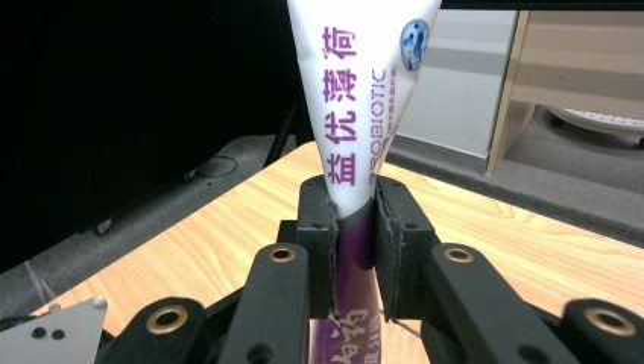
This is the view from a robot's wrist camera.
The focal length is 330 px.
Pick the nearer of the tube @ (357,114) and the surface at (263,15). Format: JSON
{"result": "tube @ (357,114)"}
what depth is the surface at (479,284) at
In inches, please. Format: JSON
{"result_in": 2.4}
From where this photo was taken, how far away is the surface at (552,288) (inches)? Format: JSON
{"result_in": 10.6}
